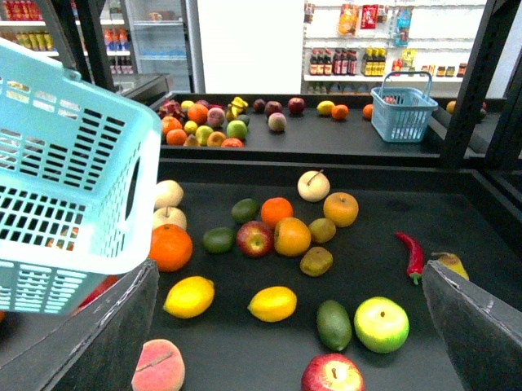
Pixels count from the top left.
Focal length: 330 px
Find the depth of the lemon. Approx. 57.2 cm
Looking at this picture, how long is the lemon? Approx. 8.5 cm
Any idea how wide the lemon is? Approx. 6.1 cm
